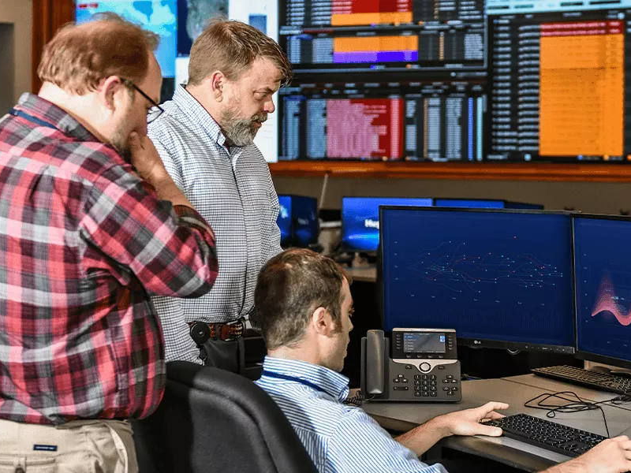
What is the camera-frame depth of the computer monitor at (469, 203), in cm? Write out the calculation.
Edges: (434, 202), (504, 204)
Actual span across the view ~ 33.7 cm
Span in the image = sqrt((504 - 434)**2 + (204 - 202)**2) = 70 px
Focal length ~ 1110 px
Depth = focal length * actual span / span in the image = 1110 * 33.7 / 70 = 534.4 cm
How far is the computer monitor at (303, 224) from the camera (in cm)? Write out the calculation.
Edges: (304, 196), (305, 246)
Actual span across the view ~ 26.3 cm
Span in the image = sqrt((305 - 304)**2 + (246 - 196)**2) = 50 px
Depth = focal length * actual span / span in the image = 1110 * 26.3 / 50 = 583.9 cm
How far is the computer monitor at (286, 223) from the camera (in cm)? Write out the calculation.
Edges: (283, 195), (286, 245)
Actual span across the view ~ 26.3 cm
Span in the image = sqrt((286 - 283)**2 + (245 - 195)**2) = 50 px
Depth = focal length * actual span / span in the image = 1110 * 26.3 / 50 = 583.9 cm
